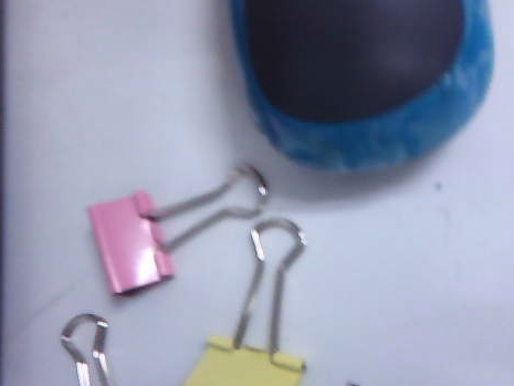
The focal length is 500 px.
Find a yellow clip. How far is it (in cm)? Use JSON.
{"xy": [251, 382], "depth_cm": 12.1}
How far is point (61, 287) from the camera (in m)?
0.148
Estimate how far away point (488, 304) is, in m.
0.112
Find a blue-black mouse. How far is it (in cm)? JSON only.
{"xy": [364, 35], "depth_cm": 9.2}
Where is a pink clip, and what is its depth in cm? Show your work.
Position in the image: (135, 260)
Edges: (117, 199), (144, 285)
Apparent span = sqrt((144 - 117)^2 + (285 - 199)^2) = 90 px
Real span: about 2.5 cm
Depth = focal length * real span / apparent span = 500 * 2.5 / 90 = 13.9 cm
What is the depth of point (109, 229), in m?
0.136
